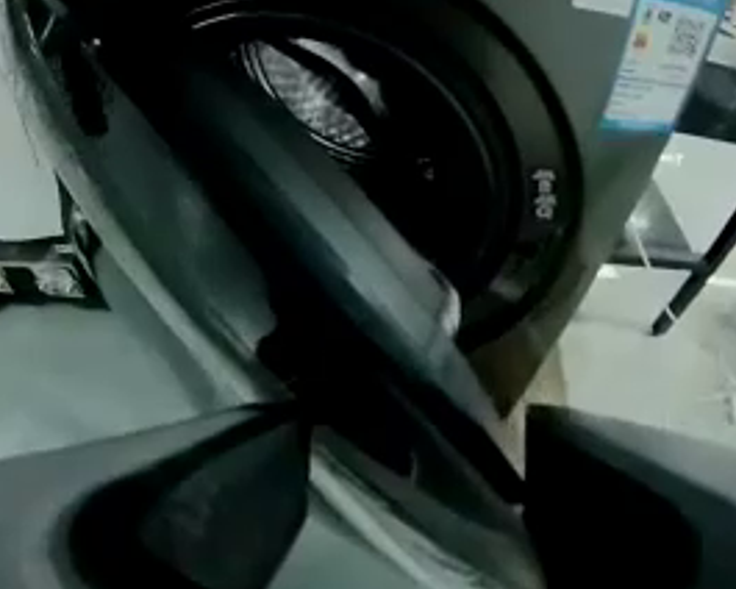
What distance separates point (598, 54) from the camera? (Unit: centimetres) Answer in a sentence.
Answer: I'd estimate 20.7 cm.
I want the depth gap: how far behind point (501, 393) is point (695, 345)? (Unit: centimetres) Tell me briefly.
Answer: 51.1 cm more distance.
For this image, is the camera closer to point (684, 18) or not, when compared with point (729, 104)? (yes/no)
Answer: yes
i need the depth for point (684, 59)
(Unit: centimetres) Tell me briefly.
Answer: About 20.1 cm.
Where along the depth axis is point (93, 429), counting from the camera? (Unit: centimetres) Answer in a sentence.
Answer: It's about 72.3 cm away.
